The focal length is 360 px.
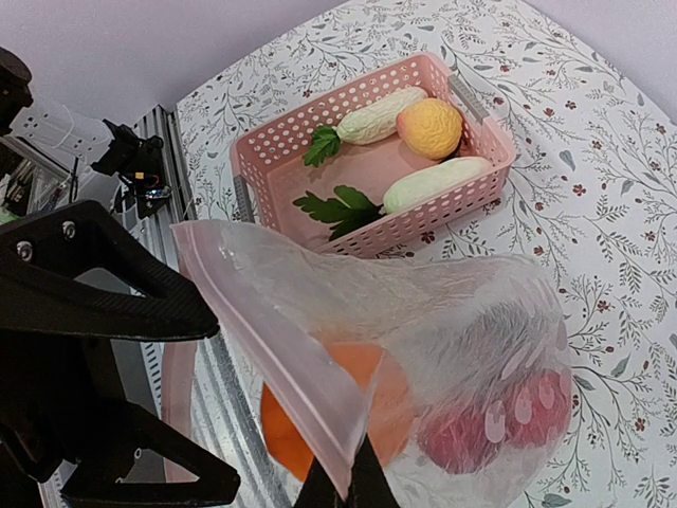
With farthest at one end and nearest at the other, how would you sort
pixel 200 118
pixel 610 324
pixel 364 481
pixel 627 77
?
pixel 200 118 → pixel 627 77 → pixel 610 324 → pixel 364 481

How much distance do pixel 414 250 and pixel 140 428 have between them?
33.2 centimetres

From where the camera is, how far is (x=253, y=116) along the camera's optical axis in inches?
22.86

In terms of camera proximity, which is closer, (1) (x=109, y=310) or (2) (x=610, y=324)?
(1) (x=109, y=310)

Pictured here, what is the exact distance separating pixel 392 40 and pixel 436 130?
11.46 inches

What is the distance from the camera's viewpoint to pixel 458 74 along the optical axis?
48.2 centimetres

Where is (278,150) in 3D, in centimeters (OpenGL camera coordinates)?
(-8.5, 14.0, -48.4)

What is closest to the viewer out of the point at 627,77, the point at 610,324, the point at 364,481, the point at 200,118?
the point at 364,481

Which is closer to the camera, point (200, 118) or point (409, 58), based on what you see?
point (409, 58)

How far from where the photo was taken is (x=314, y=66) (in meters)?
0.586

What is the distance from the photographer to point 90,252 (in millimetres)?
106

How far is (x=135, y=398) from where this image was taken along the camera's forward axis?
446 millimetres

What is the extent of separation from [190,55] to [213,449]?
749mm

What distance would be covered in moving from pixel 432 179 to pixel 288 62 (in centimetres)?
42.2

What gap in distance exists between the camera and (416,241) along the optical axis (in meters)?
0.408

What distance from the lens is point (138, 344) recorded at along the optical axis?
18.89 inches

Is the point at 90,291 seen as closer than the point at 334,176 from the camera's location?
Yes

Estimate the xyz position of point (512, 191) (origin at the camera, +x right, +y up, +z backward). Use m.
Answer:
(0.205, 0.072, -0.392)

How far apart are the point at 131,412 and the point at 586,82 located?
635 millimetres

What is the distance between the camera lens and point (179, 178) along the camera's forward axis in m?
0.584

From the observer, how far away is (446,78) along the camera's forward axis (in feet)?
1.255

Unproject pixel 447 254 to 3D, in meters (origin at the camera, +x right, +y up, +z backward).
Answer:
(0.121, -0.003, -0.391)

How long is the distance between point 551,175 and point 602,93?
0.186 meters
